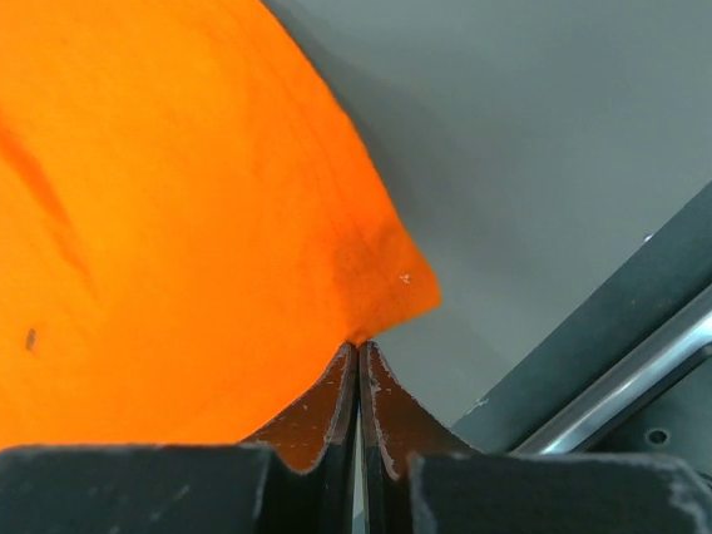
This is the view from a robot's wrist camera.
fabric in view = YES
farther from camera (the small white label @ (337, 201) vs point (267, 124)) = no small white label visible
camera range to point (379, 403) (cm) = 9.4
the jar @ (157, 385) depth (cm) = jar not found
